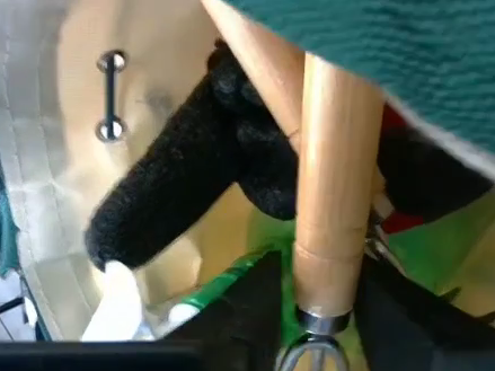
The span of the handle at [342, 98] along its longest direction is 5.8 cm.
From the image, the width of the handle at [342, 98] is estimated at 1.7 cm.
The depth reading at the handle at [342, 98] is 7.4 cm.
